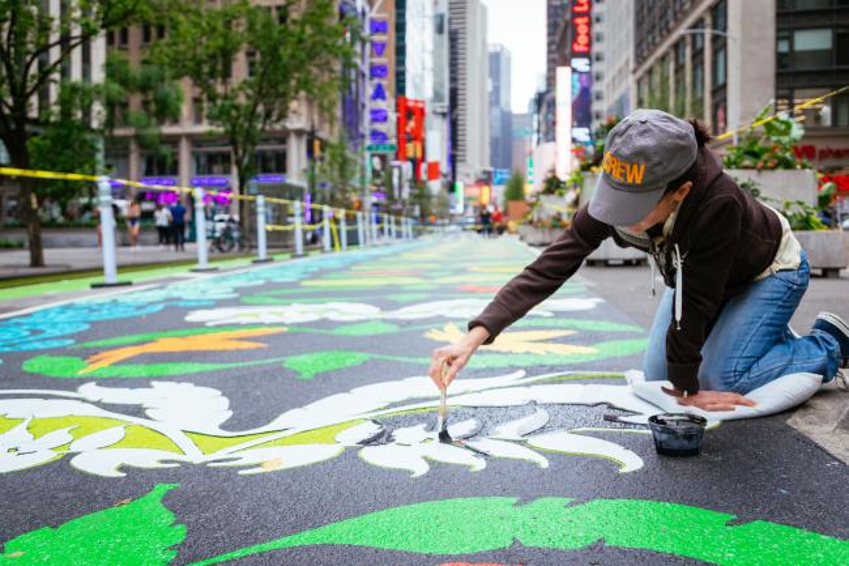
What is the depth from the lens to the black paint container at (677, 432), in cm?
261.3
